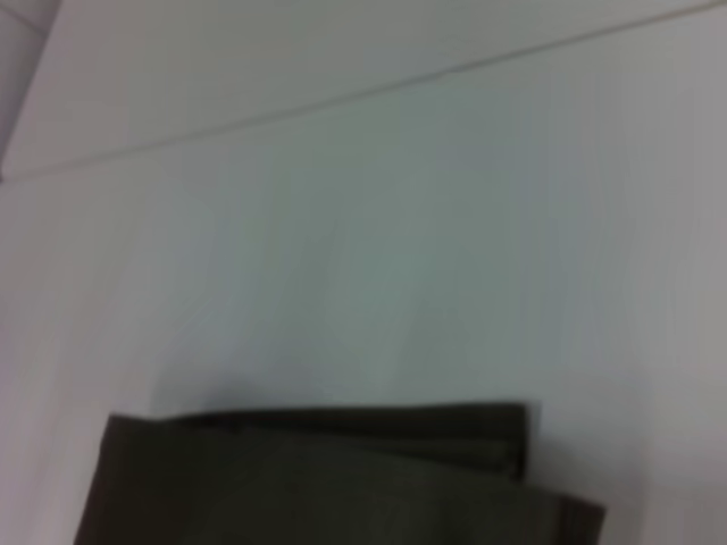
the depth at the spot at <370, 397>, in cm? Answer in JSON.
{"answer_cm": 33.5}

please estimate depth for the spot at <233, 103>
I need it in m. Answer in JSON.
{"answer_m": 0.507}

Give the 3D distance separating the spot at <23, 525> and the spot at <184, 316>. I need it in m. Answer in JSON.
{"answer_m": 0.188}

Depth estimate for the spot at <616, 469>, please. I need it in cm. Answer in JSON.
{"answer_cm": 25.4}

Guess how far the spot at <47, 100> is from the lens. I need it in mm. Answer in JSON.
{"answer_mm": 734}

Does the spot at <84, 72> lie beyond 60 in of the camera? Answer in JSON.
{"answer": false}

